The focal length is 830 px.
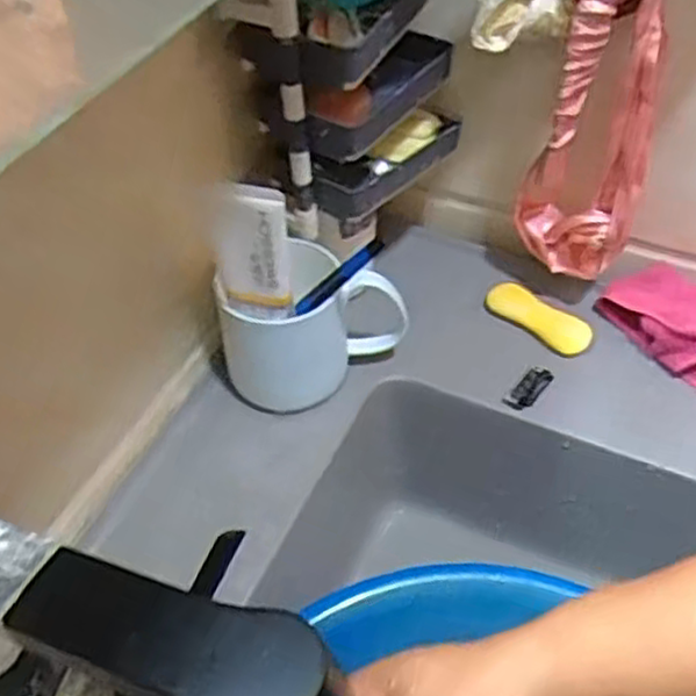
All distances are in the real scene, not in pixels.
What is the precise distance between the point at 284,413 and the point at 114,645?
0.328m

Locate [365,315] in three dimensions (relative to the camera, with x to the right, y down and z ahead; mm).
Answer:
(13, -24, 623)

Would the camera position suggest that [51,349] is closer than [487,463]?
Yes

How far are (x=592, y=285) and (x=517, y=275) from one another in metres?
0.062

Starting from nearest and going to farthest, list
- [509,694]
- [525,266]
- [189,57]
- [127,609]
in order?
[127,609] → [509,694] → [189,57] → [525,266]

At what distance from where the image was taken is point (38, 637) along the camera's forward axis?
25.8cm

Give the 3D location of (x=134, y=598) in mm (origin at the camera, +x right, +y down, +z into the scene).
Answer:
(-67, 79, 262)

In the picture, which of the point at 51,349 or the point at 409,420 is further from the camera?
the point at 409,420

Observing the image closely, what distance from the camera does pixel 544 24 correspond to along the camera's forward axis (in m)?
0.523

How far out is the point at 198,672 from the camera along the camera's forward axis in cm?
23.6

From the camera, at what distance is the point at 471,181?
2.244 ft

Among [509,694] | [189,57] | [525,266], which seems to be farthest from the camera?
[525,266]

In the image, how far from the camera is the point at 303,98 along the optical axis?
0.503 meters

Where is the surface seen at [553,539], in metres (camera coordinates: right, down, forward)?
(0.157, 0.146, 0.619)

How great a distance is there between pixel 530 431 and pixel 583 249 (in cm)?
14.4

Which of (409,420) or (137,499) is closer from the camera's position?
(137,499)

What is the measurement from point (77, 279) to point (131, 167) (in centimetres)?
7.6

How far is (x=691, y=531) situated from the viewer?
1.834 feet

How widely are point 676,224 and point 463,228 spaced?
17.2cm

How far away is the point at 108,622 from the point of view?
10.13 inches

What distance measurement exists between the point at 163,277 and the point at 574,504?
0.331m

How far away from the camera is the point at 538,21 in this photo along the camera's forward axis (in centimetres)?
52.0

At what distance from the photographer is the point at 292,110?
20.00 inches
